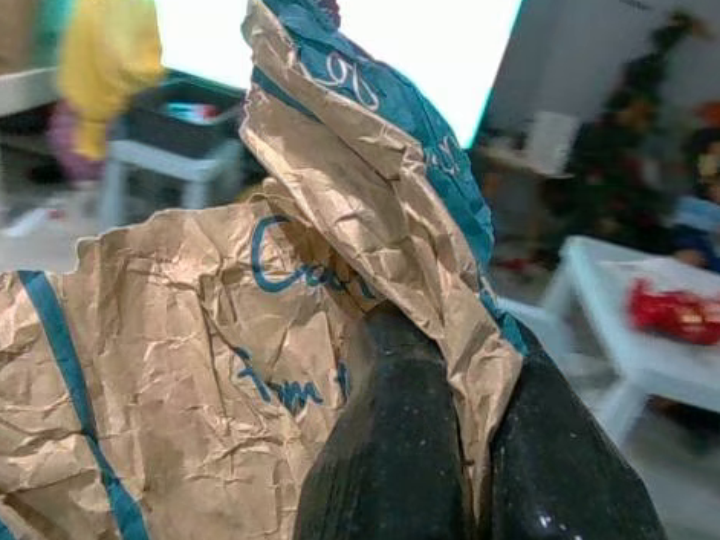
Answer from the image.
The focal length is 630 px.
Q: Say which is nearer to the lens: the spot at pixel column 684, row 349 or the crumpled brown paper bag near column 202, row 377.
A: It's the crumpled brown paper bag near column 202, row 377.
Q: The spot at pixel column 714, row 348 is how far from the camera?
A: Its depth is about 1060 mm.
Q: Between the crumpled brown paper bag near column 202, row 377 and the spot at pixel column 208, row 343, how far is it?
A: My estimate is 8 mm.
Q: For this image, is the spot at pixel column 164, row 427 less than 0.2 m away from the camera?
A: Yep
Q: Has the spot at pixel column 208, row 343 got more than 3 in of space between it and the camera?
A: Yep
